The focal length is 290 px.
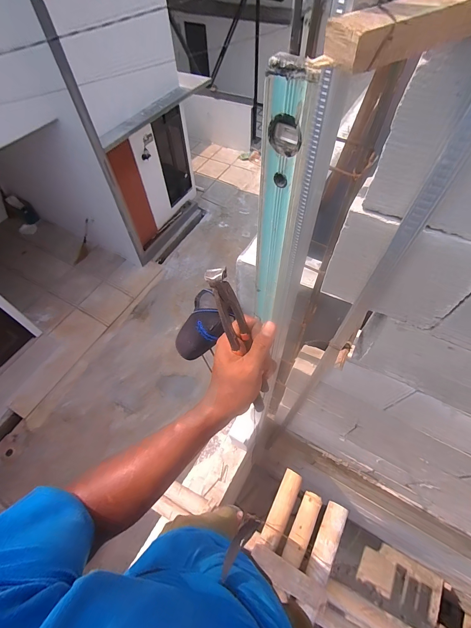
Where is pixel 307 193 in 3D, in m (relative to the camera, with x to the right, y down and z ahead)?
(0.082, -0.137, 0.333)

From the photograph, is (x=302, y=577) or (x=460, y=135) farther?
(x=302, y=577)

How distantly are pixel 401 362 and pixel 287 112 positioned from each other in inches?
22.42

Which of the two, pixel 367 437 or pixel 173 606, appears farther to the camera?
pixel 367 437

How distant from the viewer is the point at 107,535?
1.256ft

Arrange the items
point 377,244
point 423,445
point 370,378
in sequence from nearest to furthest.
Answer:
point 377,244 < point 370,378 < point 423,445

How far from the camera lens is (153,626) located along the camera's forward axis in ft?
0.793

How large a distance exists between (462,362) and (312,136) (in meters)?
0.503

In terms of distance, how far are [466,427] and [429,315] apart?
0.406 m

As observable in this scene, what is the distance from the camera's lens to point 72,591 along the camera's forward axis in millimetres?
218

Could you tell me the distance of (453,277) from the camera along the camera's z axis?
43.7 cm

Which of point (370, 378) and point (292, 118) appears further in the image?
point (370, 378)

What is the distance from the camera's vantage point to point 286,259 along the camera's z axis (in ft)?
1.436

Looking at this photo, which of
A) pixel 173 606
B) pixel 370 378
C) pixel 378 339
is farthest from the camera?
pixel 370 378

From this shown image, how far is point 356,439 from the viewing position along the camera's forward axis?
3.741ft

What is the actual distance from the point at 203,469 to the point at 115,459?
5.040ft

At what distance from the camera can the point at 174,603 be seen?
28.7cm

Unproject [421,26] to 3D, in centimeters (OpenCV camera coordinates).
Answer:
(13.0, -20.1, 20.3)

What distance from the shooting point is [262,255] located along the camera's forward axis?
46.5 centimetres

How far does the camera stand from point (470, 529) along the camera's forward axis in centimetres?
127.5

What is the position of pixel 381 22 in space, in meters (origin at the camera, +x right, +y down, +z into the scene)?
(0.096, -0.190, 0.190)

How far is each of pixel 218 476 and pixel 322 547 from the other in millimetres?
547

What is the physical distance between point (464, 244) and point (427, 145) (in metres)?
0.149
